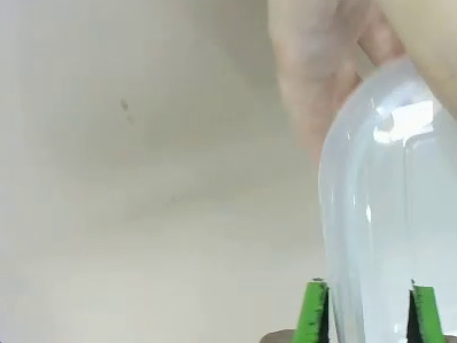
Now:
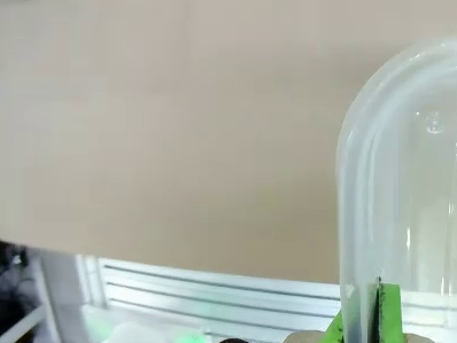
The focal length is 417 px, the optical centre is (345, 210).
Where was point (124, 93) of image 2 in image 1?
[187, 337]
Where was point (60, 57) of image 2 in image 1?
[100, 322]
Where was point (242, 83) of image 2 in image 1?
[296, 307]
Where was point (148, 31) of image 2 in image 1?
[188, 291]
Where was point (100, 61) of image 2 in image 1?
[148, 320]
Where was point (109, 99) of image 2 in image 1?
out of view
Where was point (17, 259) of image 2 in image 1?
out of view
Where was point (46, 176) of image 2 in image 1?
out of view
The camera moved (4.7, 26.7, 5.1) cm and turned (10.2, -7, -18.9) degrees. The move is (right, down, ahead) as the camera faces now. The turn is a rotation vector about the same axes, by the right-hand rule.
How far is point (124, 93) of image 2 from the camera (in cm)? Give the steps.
Match in image 1: (187, 337)
Lens distortion: too large to triangulate
Estimated depth ≈ 35.5 cm
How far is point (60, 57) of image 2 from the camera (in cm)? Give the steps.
Match in image 1: (100, 322)
Lens distortion: too large to triangulate
Estimated depth ≈ 34.7 cm
